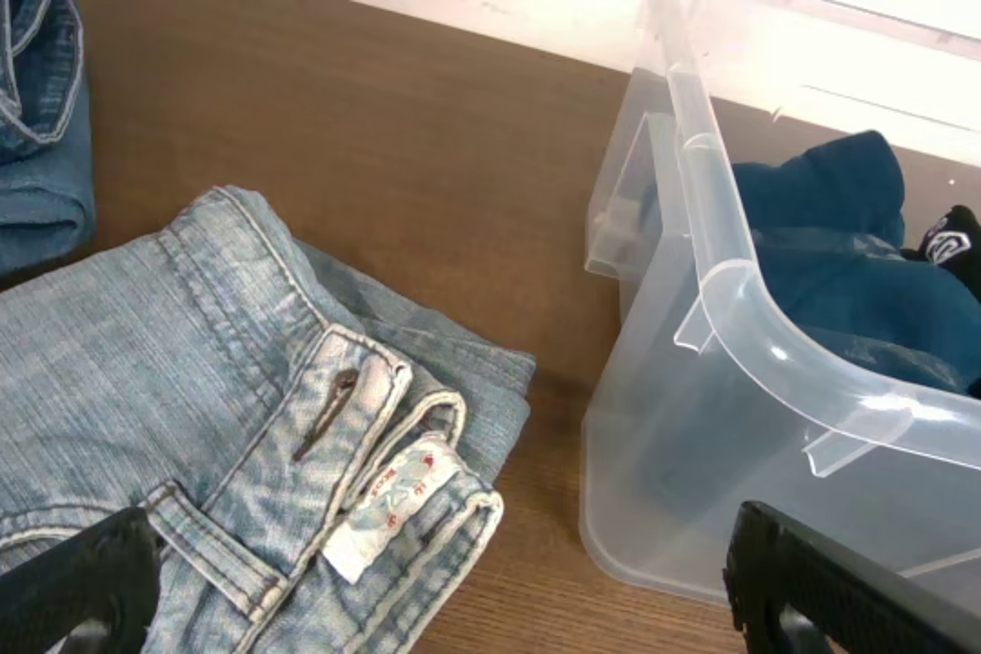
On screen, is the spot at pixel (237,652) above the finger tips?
No.
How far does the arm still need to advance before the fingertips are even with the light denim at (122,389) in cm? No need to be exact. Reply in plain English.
The light denim at (122,389) is 9cm ahead.
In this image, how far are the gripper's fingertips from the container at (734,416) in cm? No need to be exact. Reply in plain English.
Estimated at 9cm.
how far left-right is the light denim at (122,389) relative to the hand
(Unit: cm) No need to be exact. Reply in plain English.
For the light denim at (122,389): 10cm left.
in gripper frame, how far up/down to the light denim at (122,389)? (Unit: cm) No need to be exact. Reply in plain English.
Move the gripper 3cm down.
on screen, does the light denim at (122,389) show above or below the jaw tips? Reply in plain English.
In the picture, the light denim at (122,389) is above the jaw tips.
